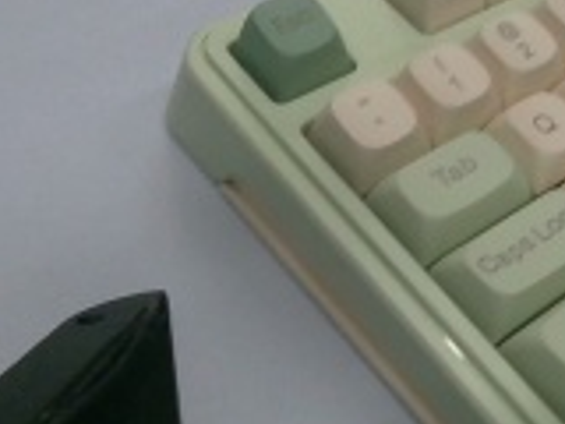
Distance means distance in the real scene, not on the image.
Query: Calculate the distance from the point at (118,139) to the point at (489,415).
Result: 4.5 inches
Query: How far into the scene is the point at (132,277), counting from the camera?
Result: 6.6 inches
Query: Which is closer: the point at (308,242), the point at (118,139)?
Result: The point at (308,242)
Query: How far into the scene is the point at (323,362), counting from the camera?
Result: 6.0 inches
